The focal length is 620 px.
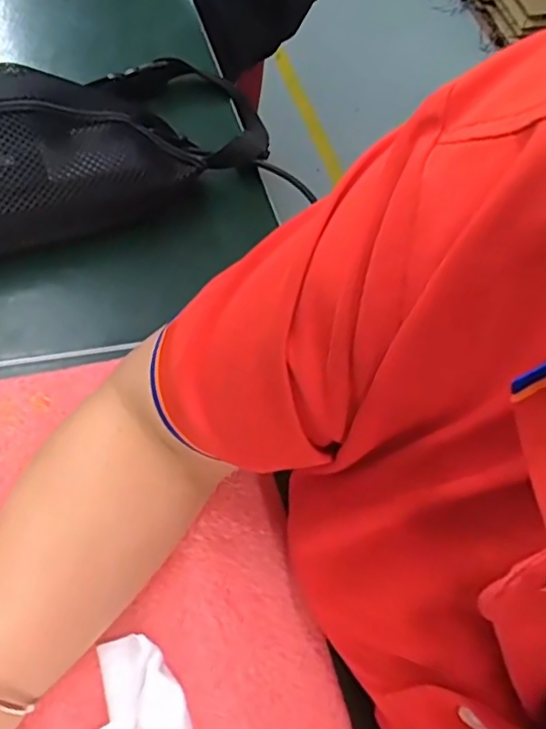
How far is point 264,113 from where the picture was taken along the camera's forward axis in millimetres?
1527

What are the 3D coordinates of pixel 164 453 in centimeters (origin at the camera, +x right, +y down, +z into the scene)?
(-5.7, 4.3, 31.2)

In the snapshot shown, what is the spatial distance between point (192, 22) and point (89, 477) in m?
0.473

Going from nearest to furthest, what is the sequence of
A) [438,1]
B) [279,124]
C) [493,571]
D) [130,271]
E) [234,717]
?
[493,571]
[234,717]
[130,271]
[279,124]
[438,1]

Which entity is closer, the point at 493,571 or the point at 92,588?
the point at 493,571

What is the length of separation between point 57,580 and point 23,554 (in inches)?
0.77

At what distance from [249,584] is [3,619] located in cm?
13.7

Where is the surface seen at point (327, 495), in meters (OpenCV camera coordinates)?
(0.020, 0.055, 0.286)

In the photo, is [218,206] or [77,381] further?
[218,206]

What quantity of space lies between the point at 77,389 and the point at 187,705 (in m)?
0.178

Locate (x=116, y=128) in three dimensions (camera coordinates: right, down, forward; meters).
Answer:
(-0.113, -0.168, 0.412)

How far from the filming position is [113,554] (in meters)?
0.300

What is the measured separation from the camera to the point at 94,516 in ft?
0.967

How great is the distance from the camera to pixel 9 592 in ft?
0.895

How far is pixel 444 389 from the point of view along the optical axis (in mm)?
207

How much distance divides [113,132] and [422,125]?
29.1 centimetres

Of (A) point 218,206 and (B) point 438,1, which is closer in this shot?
(A) point 218,206

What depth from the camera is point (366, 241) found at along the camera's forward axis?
20.2 centimetres

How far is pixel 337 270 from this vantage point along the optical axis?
213mm

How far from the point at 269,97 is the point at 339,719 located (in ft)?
4.804

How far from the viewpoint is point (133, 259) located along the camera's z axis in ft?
1.399

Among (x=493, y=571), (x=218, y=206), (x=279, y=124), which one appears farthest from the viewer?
(x=279, y=124)

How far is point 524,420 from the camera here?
0.178 metres
